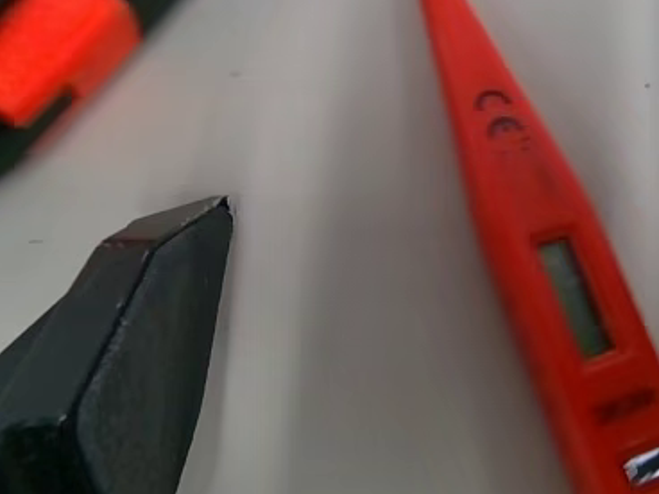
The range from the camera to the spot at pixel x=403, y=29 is eleven centimetres.
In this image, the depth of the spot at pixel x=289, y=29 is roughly eleven centimetres.
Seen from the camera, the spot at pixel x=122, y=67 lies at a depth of eleven centimetres.
